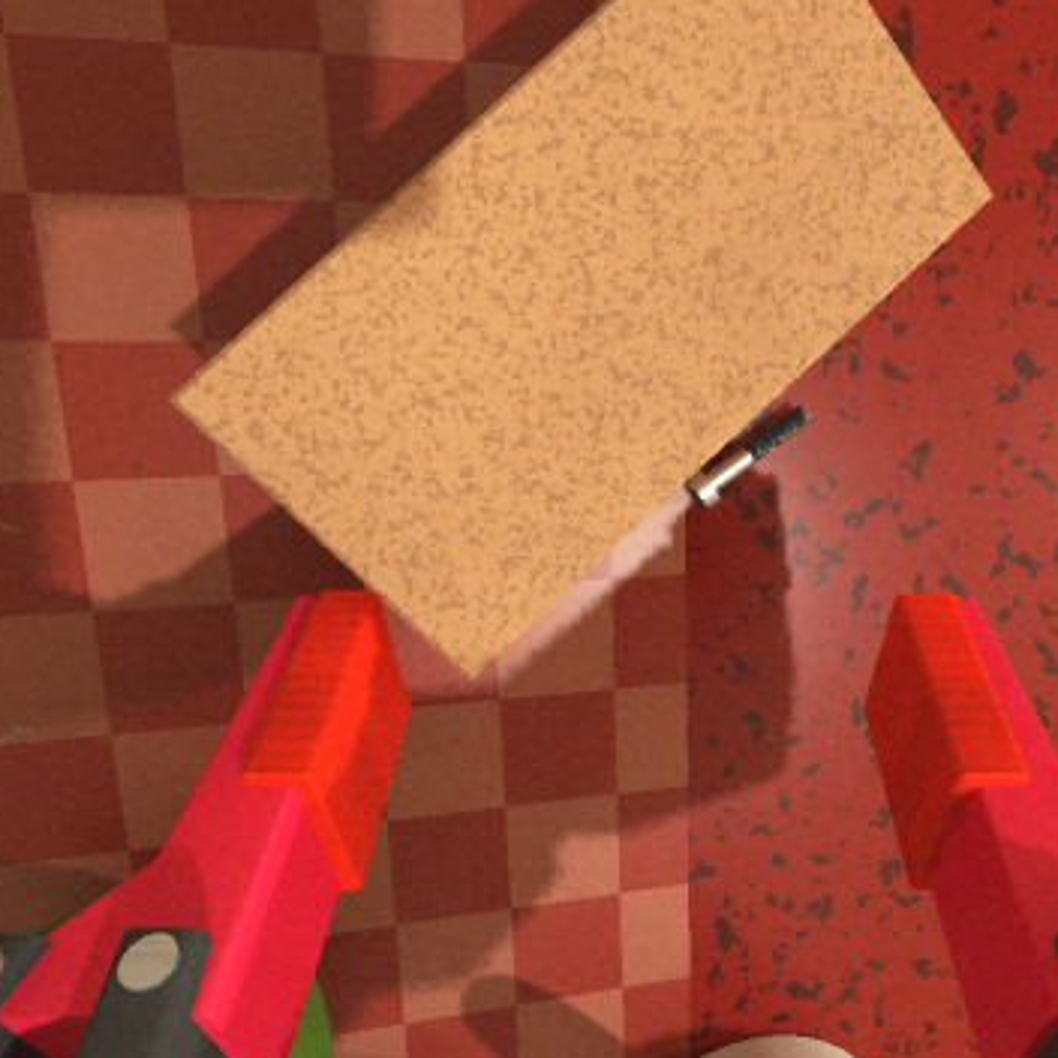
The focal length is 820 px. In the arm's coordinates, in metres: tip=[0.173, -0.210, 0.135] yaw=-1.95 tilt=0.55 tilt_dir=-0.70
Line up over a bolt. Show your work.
Bolt: at (743, 458)
Where the gripper would land: (598, 588)
Gap right in the picture ≈ 0.025 m
Gap up in the picture ≈ 0.024 m
Picture right, in the arm's axes = (cos(yaw), sin(yaw)) = (cos(-1.95), sin(-1.95)) = (-0.370, -0.929)
Picture up, in the arm's axes = (-sin(yaw), cos(yaw)) = (0.929, -0.370)
Move = gap right × picture right + gap up × picture up = 0.025 × (-0.370, -0.929) + 0.024 × (0.929, -0.370) = (0.013, -0.032) m
Target = tip + move = (0.173, -0.210) + (0.013, -0.032) = (0.186, -0.242) m
Distance to move = √(0.013² + (-0.032)²) = 0.035 m
Already lined up (within 0.02 m)? 0.035 ≥ 0.02, so no
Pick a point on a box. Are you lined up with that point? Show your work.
Box: at (590, 293)
Where the gripper would land: (598, 588)
Gap right in the picture ≈ -0.008 m
Gap up in the picture ≈ 0.046 m
Picture right, in the arm's axes = (cos(yaw), sin(yaw)) = (cos(-1.95), sin(-1.95)) = (-0.370, -0.929)
Picture up, in the arm's axes = (-sin(yaw), cos(yaw)) = (0.929, -0.370)
Move = gap right × picture right + gap up × picture up = -0.008 × (-0.370, -0.929) + 0.046 × (0.929, -0.370) = (0.046, -0.010) m
Target = tip + move = (0.173, -0.210) + (0.046, -0.010) = (0.219, -0.220) m
Distance to move = √(0.046² + (-0.010)²) = 0.047 m
Lined up (within 0.02 m)? 0.047 ≥ 0.02, so no
